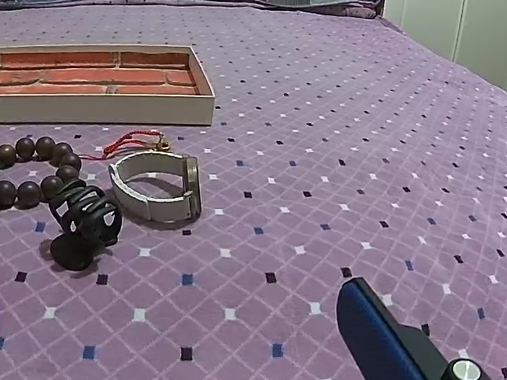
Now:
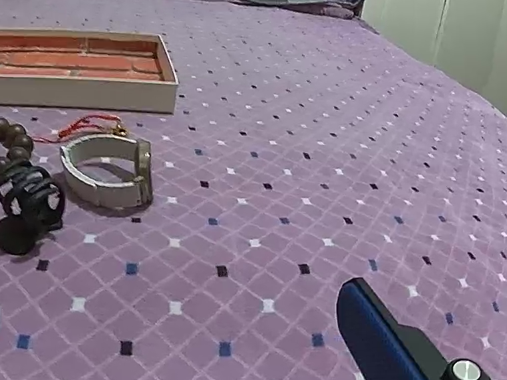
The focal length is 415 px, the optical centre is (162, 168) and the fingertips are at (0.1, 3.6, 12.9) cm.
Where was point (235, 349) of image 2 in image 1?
[287, 350]
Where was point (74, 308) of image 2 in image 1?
[136, 319]
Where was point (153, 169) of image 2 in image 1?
[200, 183]
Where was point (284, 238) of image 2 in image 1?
[327, 244]
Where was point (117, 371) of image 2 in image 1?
[180, 376]
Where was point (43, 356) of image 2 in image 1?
[109, 365]
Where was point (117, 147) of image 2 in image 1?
[163, 162]
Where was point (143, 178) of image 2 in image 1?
[192, 192]
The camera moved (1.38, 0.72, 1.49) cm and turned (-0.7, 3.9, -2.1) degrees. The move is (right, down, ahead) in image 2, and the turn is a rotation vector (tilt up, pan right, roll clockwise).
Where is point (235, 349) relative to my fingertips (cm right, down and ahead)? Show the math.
In image 1: (287, 350)
Lens distortion: too large to triangulate
Depth ≈ 20.1 cm
Right of the camera ≈ 3.9 cm
Down from the camera ≈ 9.6 cm
From the fingertips = (right, down, depth) − fingertips = (3.9, 9.6, 20.1) − (0.1, 3.6, 12.9) = (3.8, 6.0, 7.2) cm
Is that point where the fingertips would close? no
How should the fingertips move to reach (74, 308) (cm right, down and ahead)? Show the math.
In image 1: (136, 319)
Lens distortion: too large to triangulate
Depth ≈ 21.1 cm
Right of the camera ≈ -4.7 cm
Down from the camera ≈ 7.6 cm
From the fingertips = (right, down, depth) − fingertips = (-4.7, 7.6, 21.1) − (0.1, 3.6, 12.9) = (-4.8, 4.0, 8.2) cm
Is that point where the fingertips would close? no
